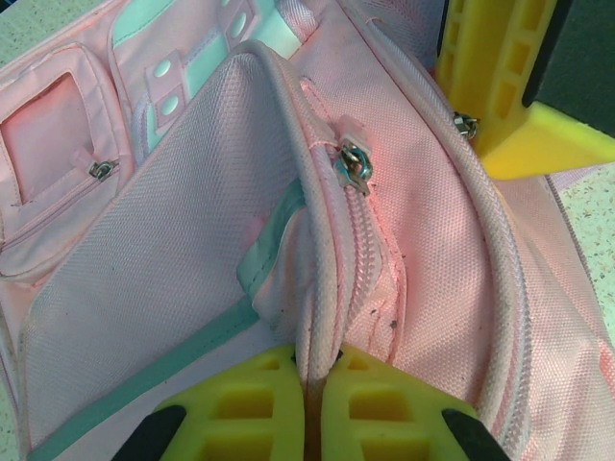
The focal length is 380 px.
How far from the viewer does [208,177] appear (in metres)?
0.127

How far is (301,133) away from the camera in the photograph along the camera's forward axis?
9.4 cm

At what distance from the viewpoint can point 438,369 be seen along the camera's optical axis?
0.281 ft

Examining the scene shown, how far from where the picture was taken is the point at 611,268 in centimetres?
22.9

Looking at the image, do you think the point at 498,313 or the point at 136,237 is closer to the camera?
the point at 498,313

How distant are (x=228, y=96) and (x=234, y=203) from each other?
0.110ft

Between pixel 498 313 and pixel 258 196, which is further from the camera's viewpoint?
pixel 258 196

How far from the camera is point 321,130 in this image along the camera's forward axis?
98 millimetres

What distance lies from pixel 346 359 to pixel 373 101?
0.263ft

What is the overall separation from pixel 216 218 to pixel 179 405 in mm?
71

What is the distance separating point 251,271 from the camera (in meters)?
0.100

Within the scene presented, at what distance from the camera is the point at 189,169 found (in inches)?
5.20

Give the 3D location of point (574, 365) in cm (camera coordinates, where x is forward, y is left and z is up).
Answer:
(10.2, -7.4, -3.7)

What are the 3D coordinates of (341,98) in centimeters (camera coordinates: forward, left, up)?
(12.0, -1.1, 4.2)

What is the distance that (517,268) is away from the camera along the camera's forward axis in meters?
0.088

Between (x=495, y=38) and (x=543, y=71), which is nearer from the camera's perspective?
(x=543, y=71)

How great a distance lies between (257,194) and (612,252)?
0.239 m

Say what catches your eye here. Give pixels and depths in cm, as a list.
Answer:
- metal slider [351, 166]: 9.4 cm
